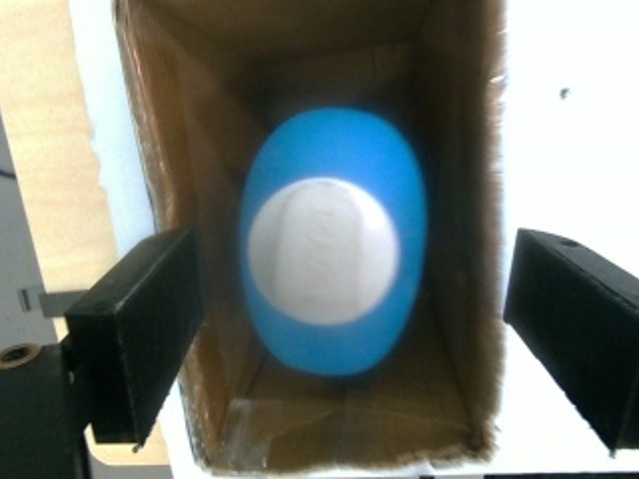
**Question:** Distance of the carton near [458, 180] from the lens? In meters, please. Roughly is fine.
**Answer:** approx. 0.14 m

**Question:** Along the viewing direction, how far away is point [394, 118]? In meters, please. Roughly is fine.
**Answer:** approx. 0.27 m

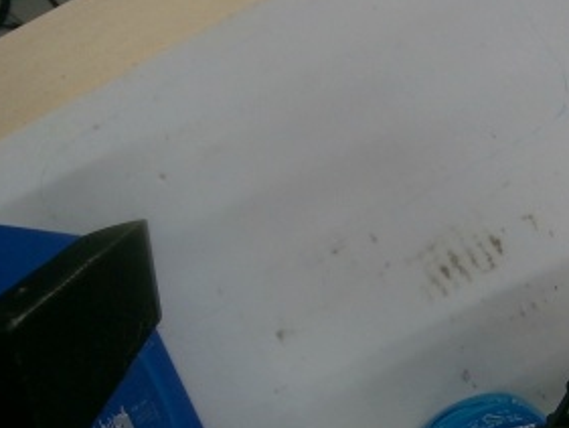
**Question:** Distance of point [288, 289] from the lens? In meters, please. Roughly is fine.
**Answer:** approx. 0.34 m

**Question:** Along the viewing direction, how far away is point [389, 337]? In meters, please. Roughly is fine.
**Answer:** approx. 0.33 m

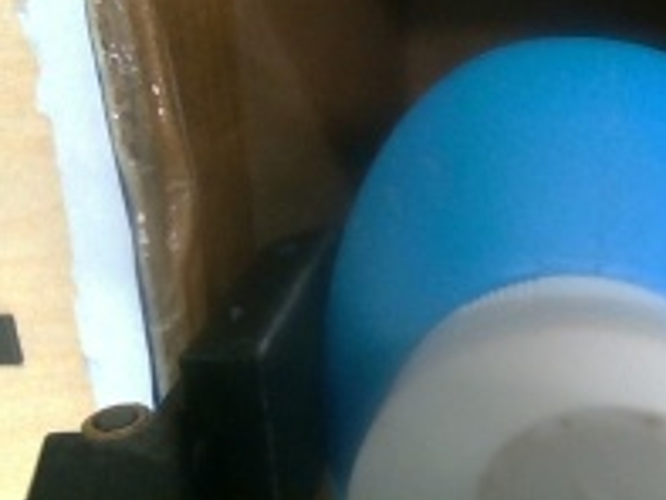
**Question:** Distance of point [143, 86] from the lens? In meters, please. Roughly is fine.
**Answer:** approx. 0.08 m

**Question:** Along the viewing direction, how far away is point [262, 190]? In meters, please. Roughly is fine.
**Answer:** approx. 0.09 m

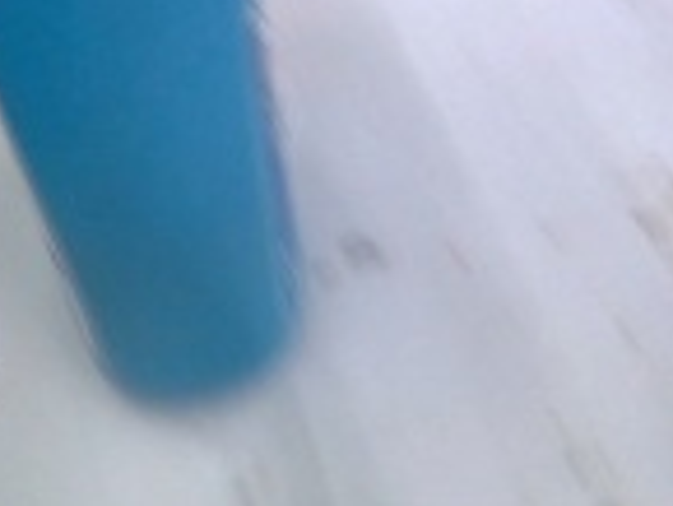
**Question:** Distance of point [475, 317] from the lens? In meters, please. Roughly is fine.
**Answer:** approx. 0.22 m

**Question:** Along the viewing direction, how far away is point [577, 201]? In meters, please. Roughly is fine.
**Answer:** approx. 0.24 m

